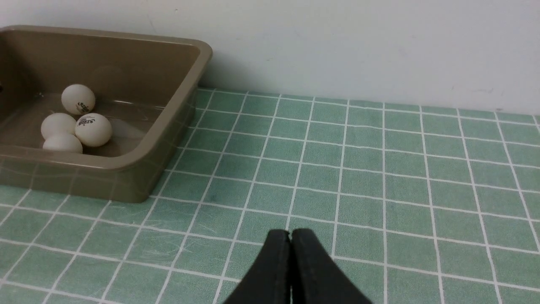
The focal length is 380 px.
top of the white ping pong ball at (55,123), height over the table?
4 cm.
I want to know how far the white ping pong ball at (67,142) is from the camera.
43 cm.
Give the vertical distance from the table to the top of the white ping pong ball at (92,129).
4 cm.
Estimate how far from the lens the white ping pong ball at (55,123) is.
45 cm.
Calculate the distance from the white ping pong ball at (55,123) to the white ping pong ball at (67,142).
3 cm.
